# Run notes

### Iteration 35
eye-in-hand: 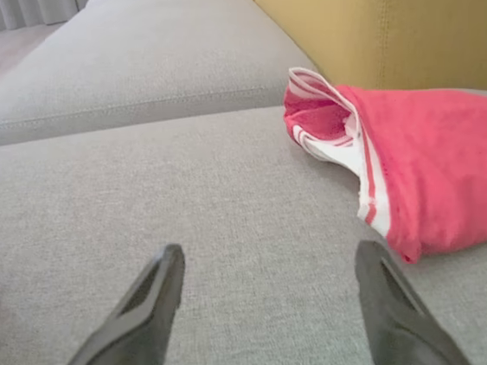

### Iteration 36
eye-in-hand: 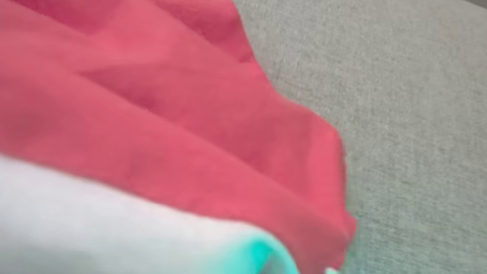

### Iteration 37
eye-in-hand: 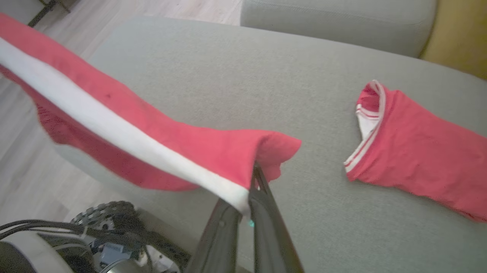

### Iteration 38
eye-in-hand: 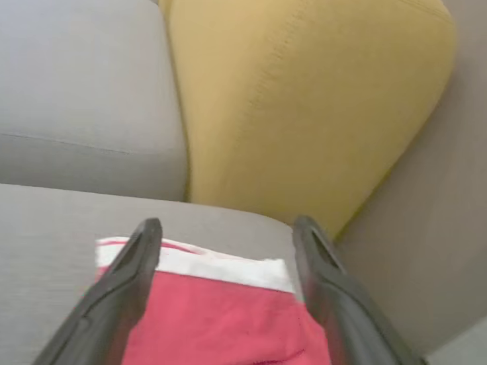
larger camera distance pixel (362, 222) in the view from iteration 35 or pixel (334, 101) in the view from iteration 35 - pixel (334, 101) in the view from iteration 35
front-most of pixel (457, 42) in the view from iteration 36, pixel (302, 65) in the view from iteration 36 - pixel (302, 65) in the view from iteration 36
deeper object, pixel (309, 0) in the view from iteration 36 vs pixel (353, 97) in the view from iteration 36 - pixel (309, 0) in the view from iteration 36
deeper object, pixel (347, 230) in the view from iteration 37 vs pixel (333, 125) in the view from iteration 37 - pixel (333, 125) in the view from iteration 37
